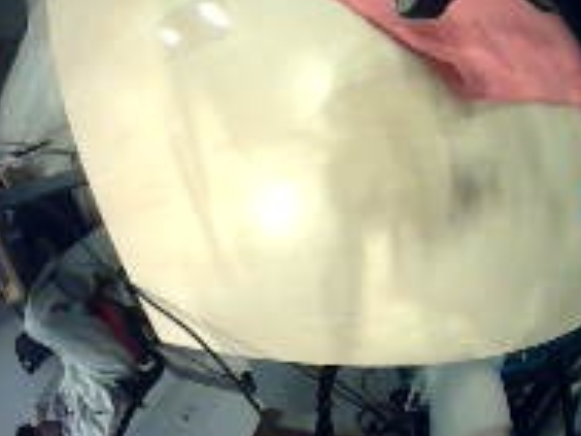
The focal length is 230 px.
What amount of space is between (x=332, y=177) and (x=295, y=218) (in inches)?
1.70

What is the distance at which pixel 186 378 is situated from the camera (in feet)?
4.710

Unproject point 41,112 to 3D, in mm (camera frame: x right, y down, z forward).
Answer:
(-1888, -994, 1092)

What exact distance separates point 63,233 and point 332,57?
174.6 centimetres

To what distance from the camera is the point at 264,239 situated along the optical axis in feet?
0.670

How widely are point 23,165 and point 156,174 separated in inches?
102.58

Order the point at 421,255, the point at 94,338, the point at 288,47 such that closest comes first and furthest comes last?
the point at 288,47
the point at 421,255
the point at 94,338

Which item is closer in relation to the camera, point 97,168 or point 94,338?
point 97,168

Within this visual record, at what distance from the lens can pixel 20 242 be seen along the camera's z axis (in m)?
0.831

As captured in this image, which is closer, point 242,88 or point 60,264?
point 242,88

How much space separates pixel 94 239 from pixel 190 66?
1.192 meters

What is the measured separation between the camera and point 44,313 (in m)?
0.463

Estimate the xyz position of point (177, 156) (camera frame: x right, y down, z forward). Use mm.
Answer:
(-101, -61, 196)

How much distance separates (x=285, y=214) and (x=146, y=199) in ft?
0.503

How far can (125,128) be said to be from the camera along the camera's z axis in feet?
0.648

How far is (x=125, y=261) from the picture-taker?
261 mm

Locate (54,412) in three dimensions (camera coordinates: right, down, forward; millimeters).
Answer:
(-1063, 927, 449)

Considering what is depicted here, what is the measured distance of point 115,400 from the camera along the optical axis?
0.596 m

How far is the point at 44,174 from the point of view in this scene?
123.8 centimetres

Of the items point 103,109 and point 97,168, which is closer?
point 103,109

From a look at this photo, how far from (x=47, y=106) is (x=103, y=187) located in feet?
6.482

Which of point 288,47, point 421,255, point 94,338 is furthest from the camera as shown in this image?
point 94,338

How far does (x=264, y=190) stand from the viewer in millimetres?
191
